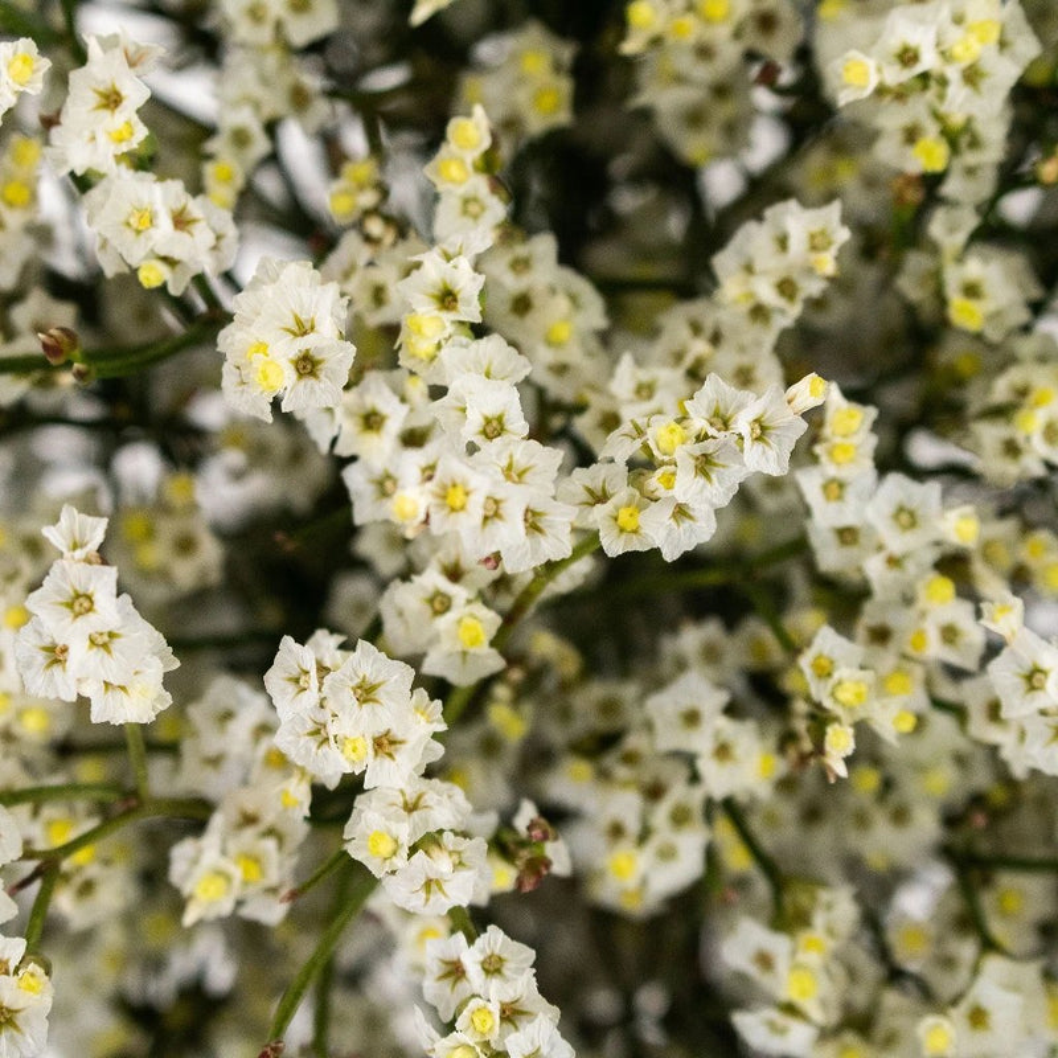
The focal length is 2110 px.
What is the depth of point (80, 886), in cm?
29.5
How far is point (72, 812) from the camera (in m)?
0.283
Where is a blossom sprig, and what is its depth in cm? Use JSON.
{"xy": [91, 634], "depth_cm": 24.5}
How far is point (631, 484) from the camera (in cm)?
24.8
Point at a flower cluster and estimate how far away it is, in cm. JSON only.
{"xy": [241, 813], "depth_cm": 27.5}
